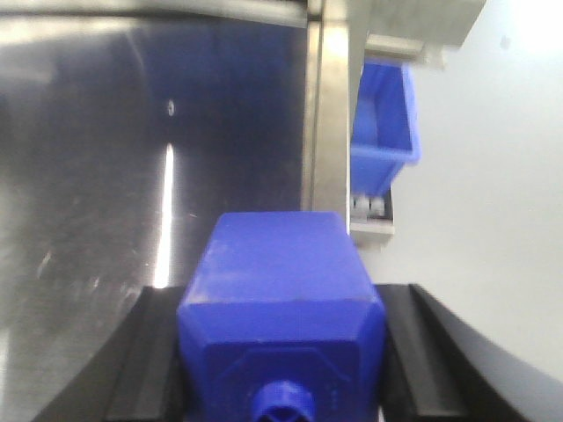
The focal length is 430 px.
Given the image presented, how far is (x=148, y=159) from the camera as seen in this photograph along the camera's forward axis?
14.31 inches

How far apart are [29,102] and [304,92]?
252 millimetres

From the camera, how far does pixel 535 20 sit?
1688 mm

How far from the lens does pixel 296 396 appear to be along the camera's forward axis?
0.081m

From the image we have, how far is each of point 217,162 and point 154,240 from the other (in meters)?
0.084

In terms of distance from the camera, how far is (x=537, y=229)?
1.147m

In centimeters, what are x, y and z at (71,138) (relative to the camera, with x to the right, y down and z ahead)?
(-18.1, -4.9, 37.6)

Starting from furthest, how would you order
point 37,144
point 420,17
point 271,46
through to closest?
point 420,17
point 271,46
point 37,144

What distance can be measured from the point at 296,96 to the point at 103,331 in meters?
0.251

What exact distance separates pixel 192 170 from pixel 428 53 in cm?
36.4

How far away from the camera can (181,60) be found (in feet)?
1.412

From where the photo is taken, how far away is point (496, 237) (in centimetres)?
113.3

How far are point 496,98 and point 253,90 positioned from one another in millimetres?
1302

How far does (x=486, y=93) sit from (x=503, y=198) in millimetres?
438

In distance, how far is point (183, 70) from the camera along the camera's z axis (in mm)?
422

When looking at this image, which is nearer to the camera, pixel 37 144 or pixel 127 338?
pixel 127 338

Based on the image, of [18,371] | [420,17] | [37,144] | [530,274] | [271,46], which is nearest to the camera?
[18,371]

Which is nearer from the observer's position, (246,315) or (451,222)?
(246,315)

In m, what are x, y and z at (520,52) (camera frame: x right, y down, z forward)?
(0.863, -0.519, 1.584)

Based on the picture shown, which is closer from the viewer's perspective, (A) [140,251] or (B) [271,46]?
(A) [140,251]

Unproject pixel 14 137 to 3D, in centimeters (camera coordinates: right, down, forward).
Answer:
(-22.9, -5.0, 37.6)

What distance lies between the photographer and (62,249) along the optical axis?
12.53 inches

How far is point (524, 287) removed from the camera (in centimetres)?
108.5
